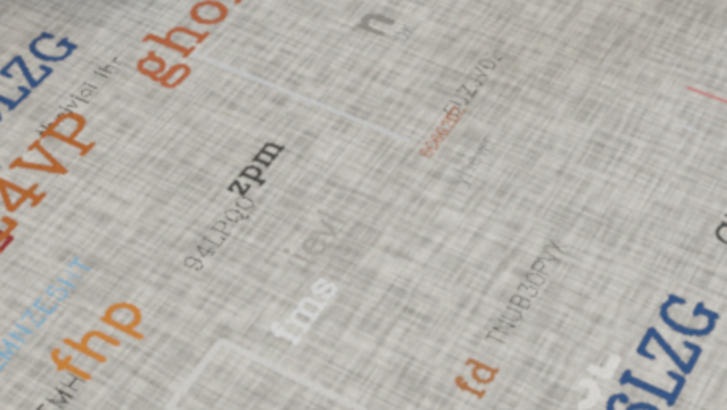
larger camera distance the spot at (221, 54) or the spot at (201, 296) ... the spot at (221, 54)
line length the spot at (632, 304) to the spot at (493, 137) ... 0.067 m
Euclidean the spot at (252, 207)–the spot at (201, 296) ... 0.033 m
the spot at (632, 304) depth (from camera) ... 0.383 m
